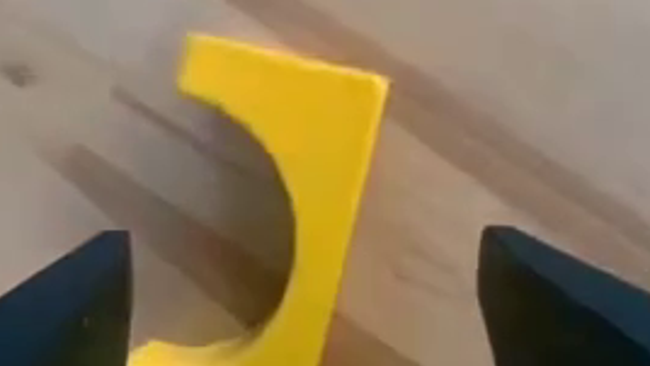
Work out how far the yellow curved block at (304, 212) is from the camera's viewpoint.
I'd estimate 11 centimetres.
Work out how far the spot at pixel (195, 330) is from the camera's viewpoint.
I'd estimate 14 centimetres.
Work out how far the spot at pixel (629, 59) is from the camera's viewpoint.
I'd estimate 14 centimetres.
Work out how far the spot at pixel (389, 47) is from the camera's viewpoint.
I'd estimate 14 centimetres.
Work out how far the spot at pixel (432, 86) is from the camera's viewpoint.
I'd estimate 14 centimetres.
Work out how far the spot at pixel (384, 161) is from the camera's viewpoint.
I'd estimate 14 centimetres.
